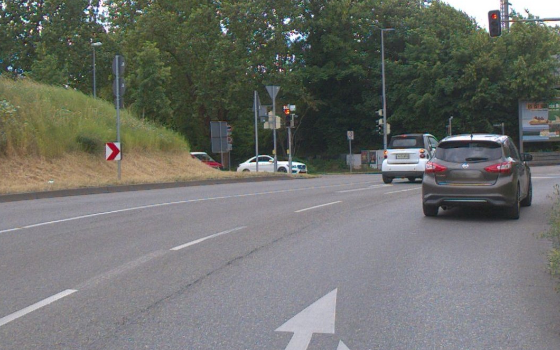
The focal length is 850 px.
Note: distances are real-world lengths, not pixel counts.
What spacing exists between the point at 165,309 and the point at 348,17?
58.7 meters

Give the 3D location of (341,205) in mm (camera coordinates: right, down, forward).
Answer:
(1361, 633, 18850)

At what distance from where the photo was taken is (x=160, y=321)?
7183 mm

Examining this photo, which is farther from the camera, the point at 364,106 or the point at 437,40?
the point at 364,106

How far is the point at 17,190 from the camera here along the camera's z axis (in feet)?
67.4

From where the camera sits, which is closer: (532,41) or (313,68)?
(532,41)

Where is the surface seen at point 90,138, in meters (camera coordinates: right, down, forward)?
(-6.34, -1.18, 28.70)

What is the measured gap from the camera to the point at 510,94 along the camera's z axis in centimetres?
5760

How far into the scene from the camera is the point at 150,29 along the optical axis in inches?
2422

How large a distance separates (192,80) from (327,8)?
39.6 ft

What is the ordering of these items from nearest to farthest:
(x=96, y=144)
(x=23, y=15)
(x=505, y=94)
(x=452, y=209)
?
(x=452, y=209)
(x=96, y=144)
(x=23, y=15)
(x=505, y=94)

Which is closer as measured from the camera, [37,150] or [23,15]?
[37,150]

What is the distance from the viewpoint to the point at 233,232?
13.5 meters

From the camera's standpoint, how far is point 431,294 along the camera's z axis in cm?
857

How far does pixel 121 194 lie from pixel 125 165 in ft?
22.2

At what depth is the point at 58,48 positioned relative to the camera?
4952 cm

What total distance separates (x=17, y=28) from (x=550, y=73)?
112ft

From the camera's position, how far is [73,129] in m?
28.7

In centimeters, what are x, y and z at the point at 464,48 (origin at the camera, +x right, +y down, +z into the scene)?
(1293, -841, 5917)

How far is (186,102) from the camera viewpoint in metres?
64.1

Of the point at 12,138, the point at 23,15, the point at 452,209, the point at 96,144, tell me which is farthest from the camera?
the point at 23,15

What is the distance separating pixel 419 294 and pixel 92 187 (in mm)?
15480

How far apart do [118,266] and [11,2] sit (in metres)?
47.9
